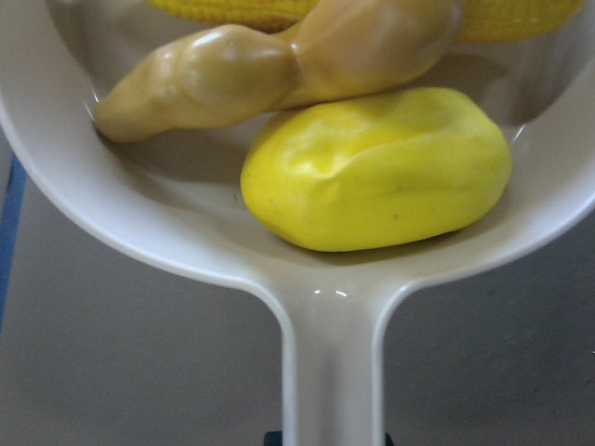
Which of these two is further from the camera: the surface at <113, 308>, the surface at <218, 35>? Reply in plain English.
The surface at <113, 308>, it's more distant.

For this image, determine the depth of the surface at <484, 376>. Reply in plain English.
It's about 27cm away.

Nearer to camera: the surface at <219, 416>, or the surface at <513, 181>? Reply in plain English.
Pretty sure it's the surface at <513, 181>.

What is the distance between the camera and the surface at <568, 70>? Reply in plain English.
Around 17cm.

Find the distance between the surface at <118, 150> and the camera. Reply in plain English.
The camera is 17cm from the surface at <118, 150>.

